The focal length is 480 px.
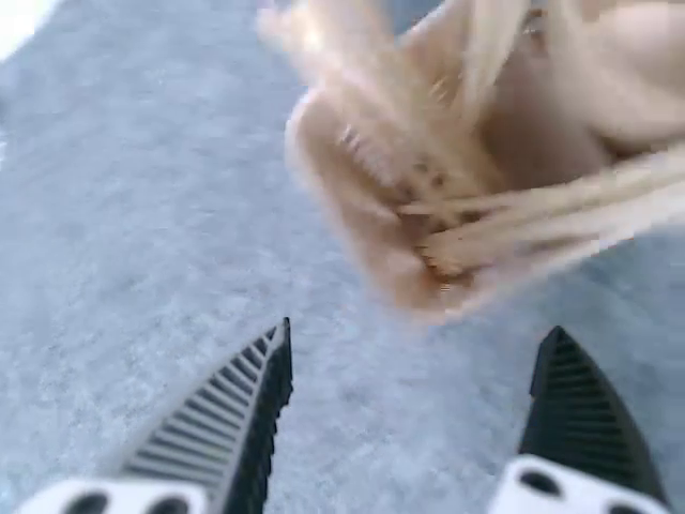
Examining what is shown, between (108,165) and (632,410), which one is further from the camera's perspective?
(108,165)

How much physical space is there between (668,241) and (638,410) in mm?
88

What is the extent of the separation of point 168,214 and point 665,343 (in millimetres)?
296

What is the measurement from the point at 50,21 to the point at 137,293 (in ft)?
0.677

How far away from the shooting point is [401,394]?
0.280 metres

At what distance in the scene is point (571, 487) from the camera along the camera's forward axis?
0.236ft

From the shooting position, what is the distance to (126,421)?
1.078 feet

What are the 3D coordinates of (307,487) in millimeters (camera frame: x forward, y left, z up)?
(295, 20, -138)

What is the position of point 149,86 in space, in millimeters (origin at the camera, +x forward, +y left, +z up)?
(323, 128, 116)

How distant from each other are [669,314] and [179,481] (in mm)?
254

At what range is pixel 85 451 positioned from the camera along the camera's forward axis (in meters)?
0.339

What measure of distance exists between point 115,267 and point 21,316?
8.8 centimetres

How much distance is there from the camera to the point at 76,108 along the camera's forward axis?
0.340 meters

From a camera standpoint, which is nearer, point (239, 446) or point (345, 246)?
point (239, 446)

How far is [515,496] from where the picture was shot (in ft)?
0.231

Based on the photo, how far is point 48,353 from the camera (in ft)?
1.132

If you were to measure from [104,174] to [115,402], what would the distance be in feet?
0.511

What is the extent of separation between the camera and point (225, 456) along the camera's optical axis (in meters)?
0.083

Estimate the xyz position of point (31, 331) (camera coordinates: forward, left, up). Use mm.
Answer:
(349, 223, -51)

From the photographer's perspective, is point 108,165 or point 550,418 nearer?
point 550,418

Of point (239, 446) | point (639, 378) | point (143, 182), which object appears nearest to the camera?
point (239, 446)

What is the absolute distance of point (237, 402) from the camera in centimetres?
9.7

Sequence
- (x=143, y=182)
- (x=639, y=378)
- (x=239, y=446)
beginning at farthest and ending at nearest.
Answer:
(x=143, y=182) → (x=639, y=378) → (x=239, y=446)
